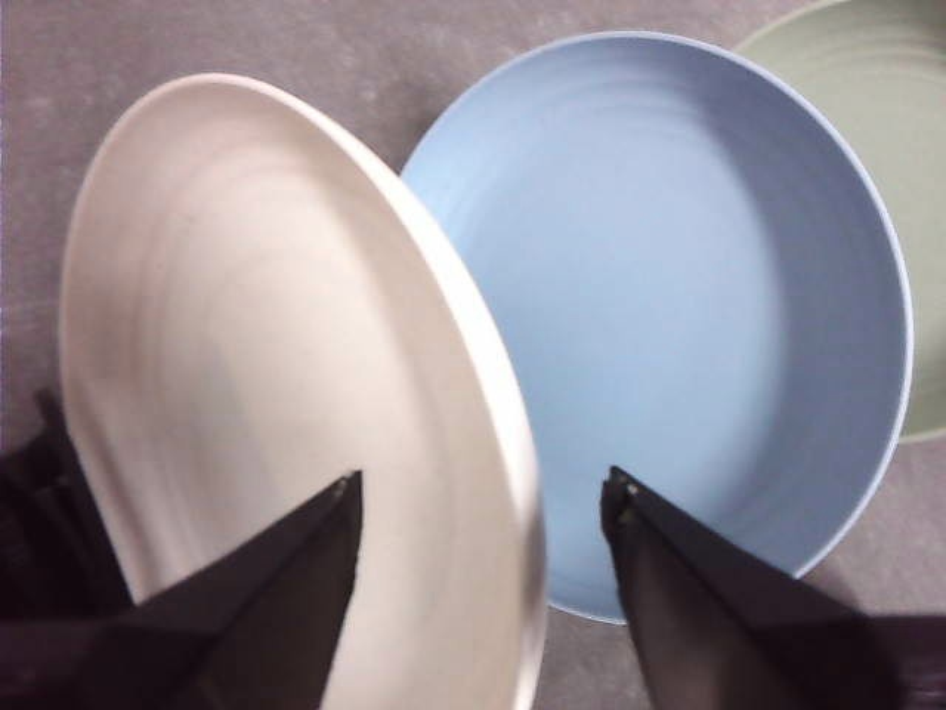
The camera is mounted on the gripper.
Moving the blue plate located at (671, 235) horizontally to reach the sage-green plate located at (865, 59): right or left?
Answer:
right
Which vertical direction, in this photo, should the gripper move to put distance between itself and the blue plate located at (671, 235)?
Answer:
down
